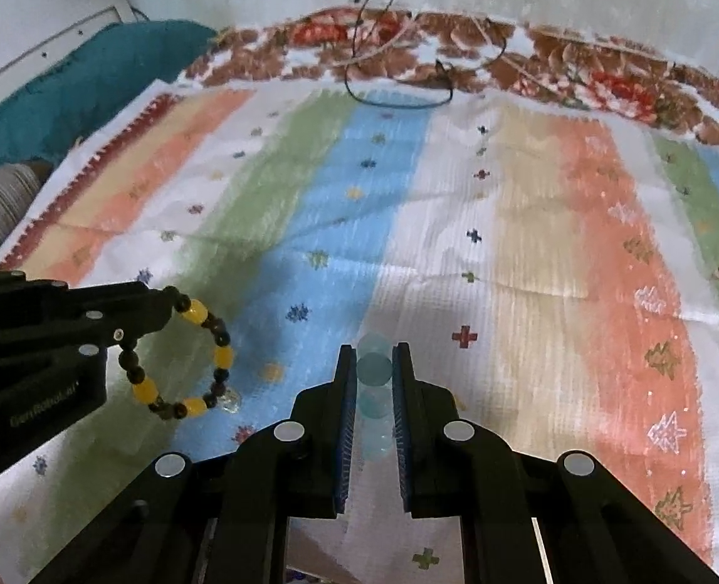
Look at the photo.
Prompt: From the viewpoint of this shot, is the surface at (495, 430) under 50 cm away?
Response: Yes.

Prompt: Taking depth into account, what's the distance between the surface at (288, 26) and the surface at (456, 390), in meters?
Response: 0.924

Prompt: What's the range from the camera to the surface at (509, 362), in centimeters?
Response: 27.9

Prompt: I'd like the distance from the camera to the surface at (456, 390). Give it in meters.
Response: 0.273

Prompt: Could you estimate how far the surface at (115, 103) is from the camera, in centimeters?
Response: 62.8

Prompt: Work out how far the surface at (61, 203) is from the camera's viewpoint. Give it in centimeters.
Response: 48.8

